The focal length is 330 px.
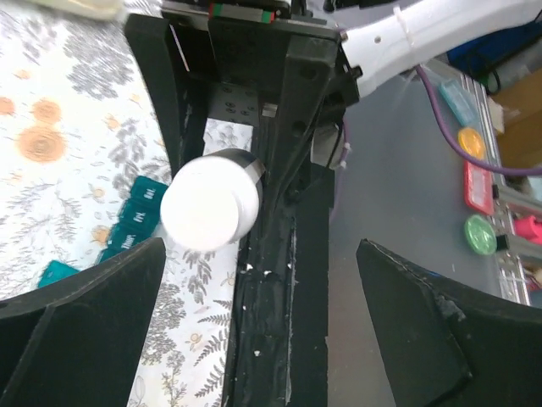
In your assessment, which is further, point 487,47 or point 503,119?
point 487,47

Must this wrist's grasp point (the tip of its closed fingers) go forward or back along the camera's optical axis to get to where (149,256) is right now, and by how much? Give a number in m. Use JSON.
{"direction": "back", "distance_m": 0.019}

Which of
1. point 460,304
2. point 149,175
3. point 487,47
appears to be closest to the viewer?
point 460,304

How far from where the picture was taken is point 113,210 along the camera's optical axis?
36.0 cm

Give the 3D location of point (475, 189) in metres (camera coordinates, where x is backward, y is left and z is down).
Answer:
(-0.639, -0.410, -0.033)

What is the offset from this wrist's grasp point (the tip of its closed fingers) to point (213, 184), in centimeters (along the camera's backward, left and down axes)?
(-0.5, 2.2, -2.8)

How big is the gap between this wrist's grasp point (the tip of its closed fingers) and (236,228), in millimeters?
17

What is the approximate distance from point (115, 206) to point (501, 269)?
680 millimetres

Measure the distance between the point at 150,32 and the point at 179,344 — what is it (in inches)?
11.77

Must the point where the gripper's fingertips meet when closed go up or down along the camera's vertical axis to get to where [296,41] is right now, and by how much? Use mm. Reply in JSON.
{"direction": "up", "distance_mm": 92}

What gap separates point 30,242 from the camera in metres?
0.319

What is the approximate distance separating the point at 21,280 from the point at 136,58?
25.9 cm

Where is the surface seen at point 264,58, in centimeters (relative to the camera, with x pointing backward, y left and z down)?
(-16.8, 0.0, -7.5)

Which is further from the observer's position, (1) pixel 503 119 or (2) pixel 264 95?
(1) pixel 503 119

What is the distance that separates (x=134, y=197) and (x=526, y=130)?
7.101 feet

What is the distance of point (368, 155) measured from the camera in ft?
1.853

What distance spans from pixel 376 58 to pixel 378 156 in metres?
0.237

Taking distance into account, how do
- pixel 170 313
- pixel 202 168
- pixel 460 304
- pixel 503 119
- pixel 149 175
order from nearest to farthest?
pixel 460 304, pixel 202 168, pixel 170 313, pixel 149 175, pixel 503 119

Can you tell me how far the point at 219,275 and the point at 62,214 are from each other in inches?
7.03

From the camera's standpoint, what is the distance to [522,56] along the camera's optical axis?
197.7 cm

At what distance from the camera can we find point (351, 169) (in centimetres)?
53.8

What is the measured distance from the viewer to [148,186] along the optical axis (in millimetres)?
360

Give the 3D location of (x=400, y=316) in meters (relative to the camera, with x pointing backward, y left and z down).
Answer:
(-0.104, -0.043, 0.035)

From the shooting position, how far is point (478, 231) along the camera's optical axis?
60.4cm

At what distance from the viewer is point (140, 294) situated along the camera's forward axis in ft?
0.396

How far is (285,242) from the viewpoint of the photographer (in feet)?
1.448

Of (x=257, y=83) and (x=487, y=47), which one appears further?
(x=487, y=47)
